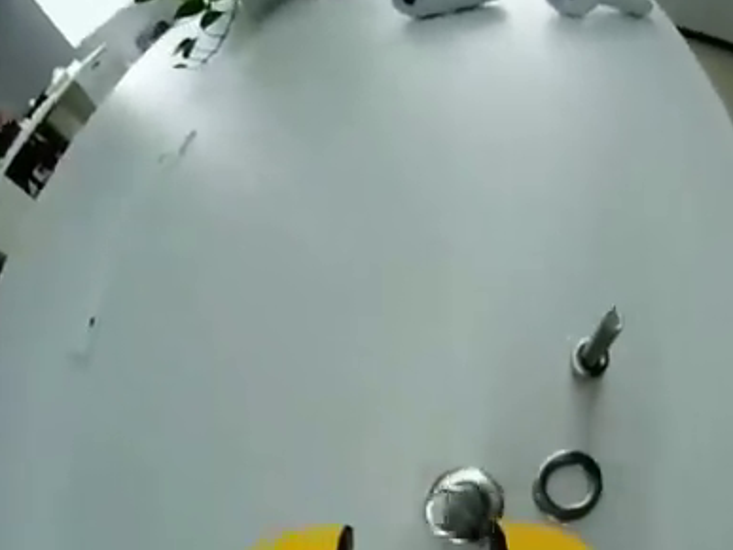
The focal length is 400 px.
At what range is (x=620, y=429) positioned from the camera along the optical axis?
0.16 m

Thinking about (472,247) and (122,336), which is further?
(122,336)

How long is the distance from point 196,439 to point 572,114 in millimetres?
373

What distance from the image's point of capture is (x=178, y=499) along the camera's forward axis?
0.738 feet

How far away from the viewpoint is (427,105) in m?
0.33

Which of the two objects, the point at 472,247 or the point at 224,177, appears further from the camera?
the point at 224,177

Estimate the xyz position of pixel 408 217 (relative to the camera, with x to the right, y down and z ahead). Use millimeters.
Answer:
(28, -40, 271)

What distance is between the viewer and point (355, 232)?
0.28 metres

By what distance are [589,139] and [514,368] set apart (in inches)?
7.50

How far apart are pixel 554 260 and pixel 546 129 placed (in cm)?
12.1

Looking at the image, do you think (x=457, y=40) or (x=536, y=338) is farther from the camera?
(x=457, y=40)

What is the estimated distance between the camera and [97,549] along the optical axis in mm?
227

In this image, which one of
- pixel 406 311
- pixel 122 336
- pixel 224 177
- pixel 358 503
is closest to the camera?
pixel 358 503

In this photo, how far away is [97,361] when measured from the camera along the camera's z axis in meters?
0.32

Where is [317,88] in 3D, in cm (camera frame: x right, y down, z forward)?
(-5.7, -20.4, 40.1)

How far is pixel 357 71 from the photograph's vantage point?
0.40 meters

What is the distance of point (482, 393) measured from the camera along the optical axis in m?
0.20

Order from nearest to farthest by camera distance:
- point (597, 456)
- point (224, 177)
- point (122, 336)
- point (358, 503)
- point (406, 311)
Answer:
point (597, 456) → point (358, 503) → point (406, 311) → point (122, 336) → point (224, 177)

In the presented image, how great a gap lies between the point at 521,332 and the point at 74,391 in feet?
1.35

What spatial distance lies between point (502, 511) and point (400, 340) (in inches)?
4.36

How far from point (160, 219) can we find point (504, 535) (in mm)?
415

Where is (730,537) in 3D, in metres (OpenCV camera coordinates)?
(0.190, 0.128, 0.108)

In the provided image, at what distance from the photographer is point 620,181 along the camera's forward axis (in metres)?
0.23
